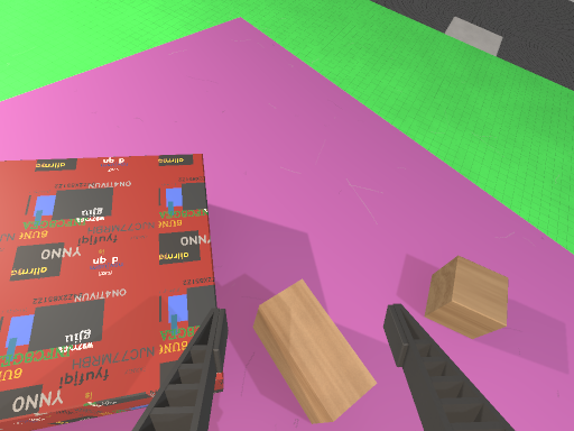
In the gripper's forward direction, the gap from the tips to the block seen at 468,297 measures 62 mm.
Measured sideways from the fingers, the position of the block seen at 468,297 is 112 mm right.
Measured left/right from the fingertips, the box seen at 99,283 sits 99 mm left.
